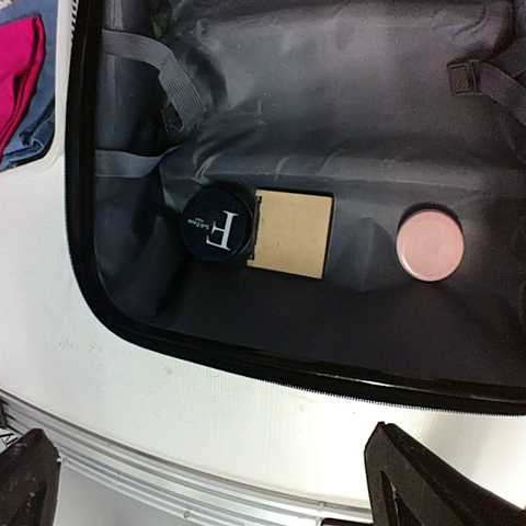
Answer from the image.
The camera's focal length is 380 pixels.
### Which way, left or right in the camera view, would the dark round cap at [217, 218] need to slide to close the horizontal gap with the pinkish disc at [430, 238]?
right

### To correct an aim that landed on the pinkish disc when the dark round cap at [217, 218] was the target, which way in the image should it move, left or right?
left

